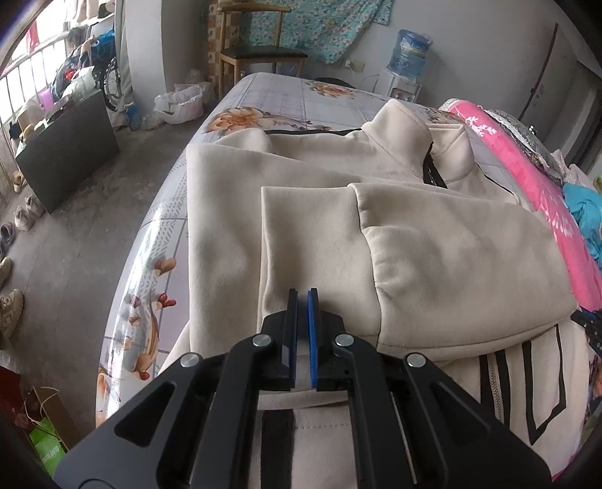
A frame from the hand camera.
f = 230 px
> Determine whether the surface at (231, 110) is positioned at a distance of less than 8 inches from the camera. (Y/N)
N
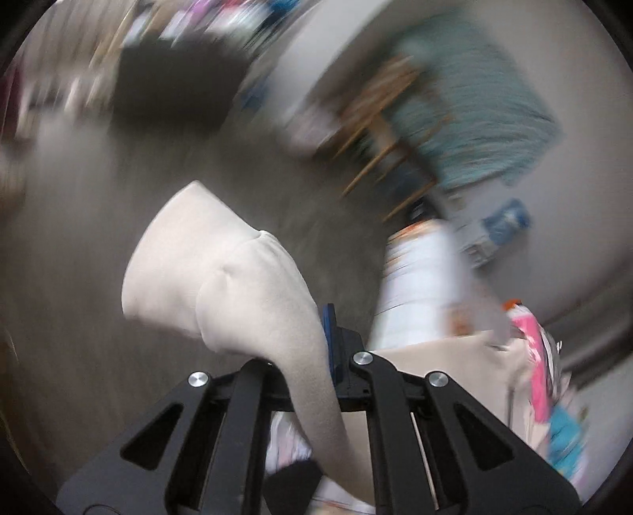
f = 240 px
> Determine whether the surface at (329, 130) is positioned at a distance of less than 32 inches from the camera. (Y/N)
N
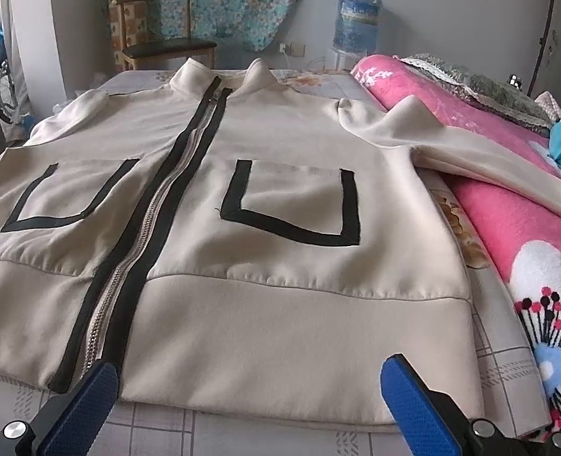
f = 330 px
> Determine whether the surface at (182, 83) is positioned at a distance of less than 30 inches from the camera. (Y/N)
Y
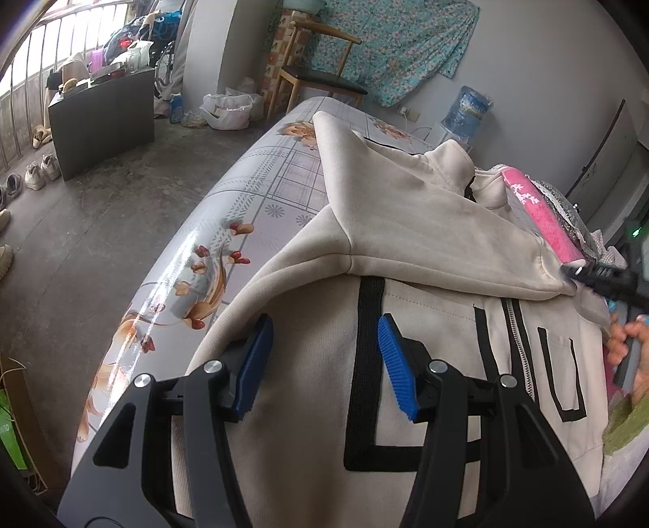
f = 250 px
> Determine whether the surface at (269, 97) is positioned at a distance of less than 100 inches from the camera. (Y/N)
Y
